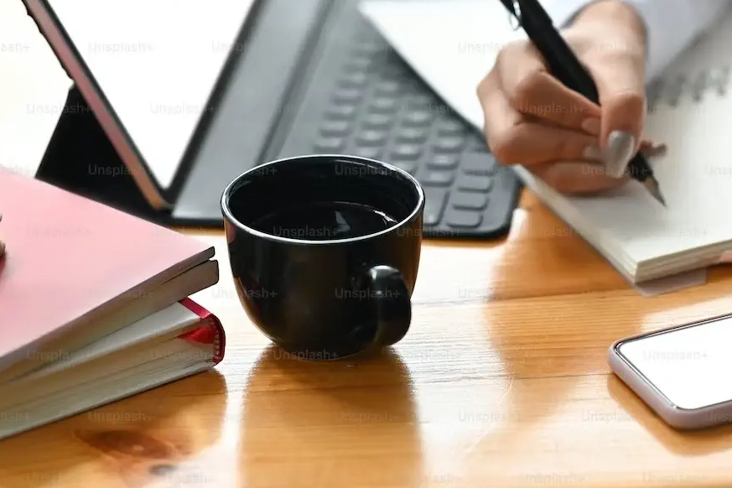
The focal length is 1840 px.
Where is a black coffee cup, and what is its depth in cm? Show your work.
Position in the image: (326, 252)
Edge pixels: (279, 161), (373, 349)
Apparent size = √((373 - 279)² + (349 - 161)²) = 210 px
Physical size ≈ 8.0 cm
Depth = focal length · physical size / apparent size = 1840 · 8.0 / 210 = 70.1 cm
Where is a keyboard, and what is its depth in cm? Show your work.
Position in the image: (403, 131)
Edge pixels: (319, 57), (509, 227)
Apparent size = √((509 - 319)² + (227 - 57)²) = 255 px
Physical size ≈ 12.2 cm
Depth = focal length · physical size / apparent size = 1840 · 12.2 / 255 = 88.0 cm
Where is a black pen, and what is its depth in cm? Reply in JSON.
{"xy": [540, 28], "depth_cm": 81.8}
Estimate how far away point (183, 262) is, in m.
0.695
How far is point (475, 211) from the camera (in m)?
0.817
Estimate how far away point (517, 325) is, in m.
0.740
